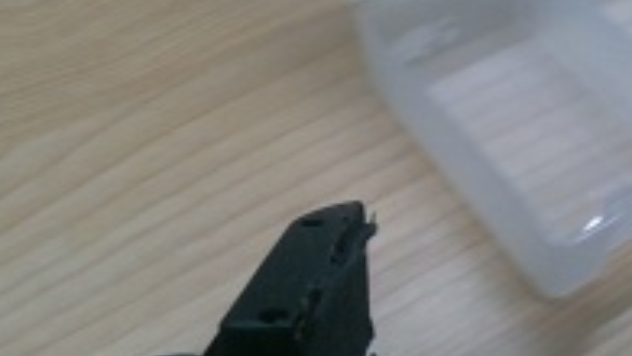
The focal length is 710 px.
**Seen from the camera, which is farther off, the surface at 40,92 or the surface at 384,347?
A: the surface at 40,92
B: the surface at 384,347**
A

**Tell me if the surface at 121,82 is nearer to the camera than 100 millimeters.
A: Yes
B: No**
B

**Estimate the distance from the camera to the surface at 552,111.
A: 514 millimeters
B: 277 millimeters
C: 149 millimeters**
C

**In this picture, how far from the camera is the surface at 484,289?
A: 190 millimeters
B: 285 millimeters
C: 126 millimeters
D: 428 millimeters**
C

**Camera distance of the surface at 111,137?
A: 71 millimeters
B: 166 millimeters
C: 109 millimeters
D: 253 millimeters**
B

